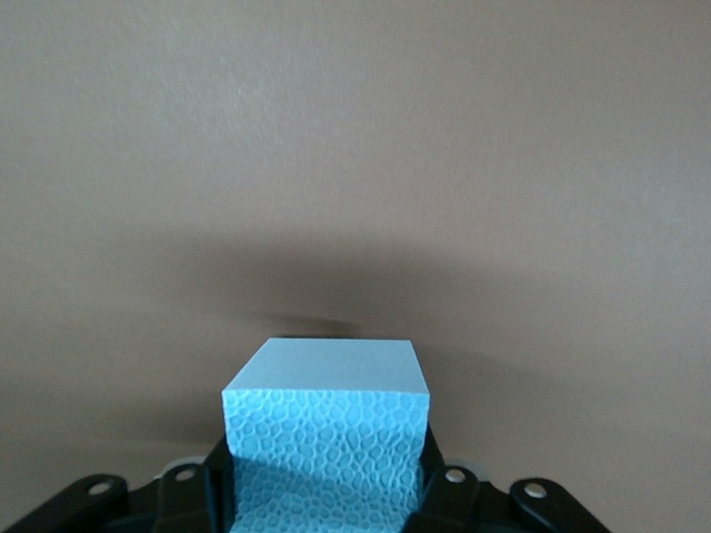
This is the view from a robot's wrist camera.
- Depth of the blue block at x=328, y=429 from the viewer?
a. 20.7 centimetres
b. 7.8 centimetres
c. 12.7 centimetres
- c
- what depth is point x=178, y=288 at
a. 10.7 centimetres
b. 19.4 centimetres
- b
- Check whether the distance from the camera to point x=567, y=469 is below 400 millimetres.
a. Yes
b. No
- a
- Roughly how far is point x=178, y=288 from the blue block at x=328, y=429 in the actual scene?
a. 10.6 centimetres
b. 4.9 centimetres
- a
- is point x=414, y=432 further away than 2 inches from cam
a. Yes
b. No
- a
